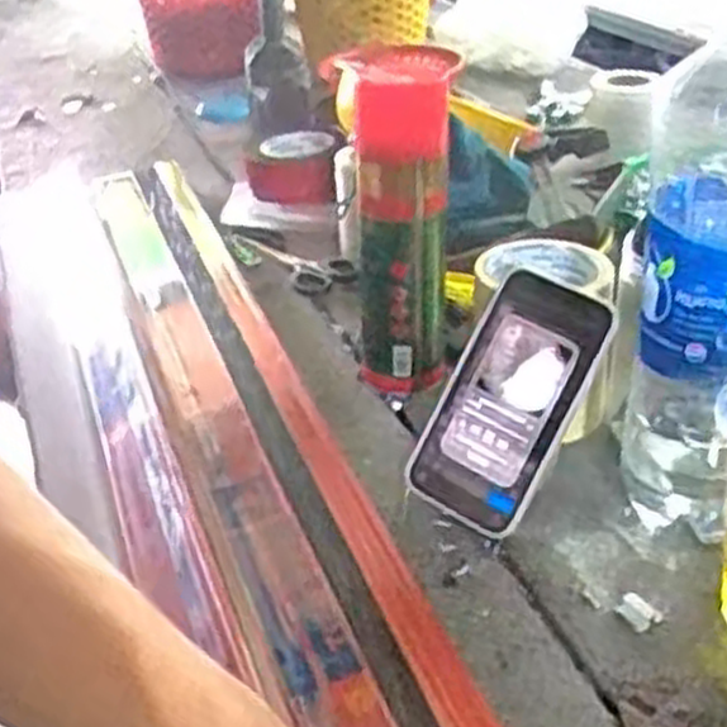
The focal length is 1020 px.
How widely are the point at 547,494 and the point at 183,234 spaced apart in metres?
0.491

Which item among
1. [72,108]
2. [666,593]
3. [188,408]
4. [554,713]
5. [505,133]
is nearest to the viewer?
[554,713]

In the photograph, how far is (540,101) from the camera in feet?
4.301

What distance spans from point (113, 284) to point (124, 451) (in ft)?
0.840

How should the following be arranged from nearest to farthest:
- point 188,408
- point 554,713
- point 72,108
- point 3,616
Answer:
point 3,616, point 554,713, point 188,408, point 72,108

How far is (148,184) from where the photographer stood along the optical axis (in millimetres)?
1105

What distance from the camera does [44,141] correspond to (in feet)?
4.242

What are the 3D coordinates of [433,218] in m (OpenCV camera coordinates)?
(0.049, -0.102, 0.712)

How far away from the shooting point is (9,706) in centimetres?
34.0

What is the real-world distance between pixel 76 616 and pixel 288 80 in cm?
93.8

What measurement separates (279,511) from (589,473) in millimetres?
206

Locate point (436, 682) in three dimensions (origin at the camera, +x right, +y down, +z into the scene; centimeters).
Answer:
(3.7, 16.0, 51.6)

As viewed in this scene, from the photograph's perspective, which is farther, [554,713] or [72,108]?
[72,108]

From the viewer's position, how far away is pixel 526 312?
635 mm

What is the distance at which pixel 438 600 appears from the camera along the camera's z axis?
0.580 metres

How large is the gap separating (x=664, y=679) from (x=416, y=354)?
292mm

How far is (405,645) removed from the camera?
53.3 cm

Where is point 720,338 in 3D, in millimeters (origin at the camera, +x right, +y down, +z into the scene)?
(189, -13, 542)

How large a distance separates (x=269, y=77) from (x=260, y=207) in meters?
0.222

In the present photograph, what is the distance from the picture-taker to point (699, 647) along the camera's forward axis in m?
0.554

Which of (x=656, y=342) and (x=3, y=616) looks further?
(x=656, y=342)

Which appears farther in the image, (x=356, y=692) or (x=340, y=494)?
(x=340, y=494)

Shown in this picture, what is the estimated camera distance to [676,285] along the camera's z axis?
0.532 meters
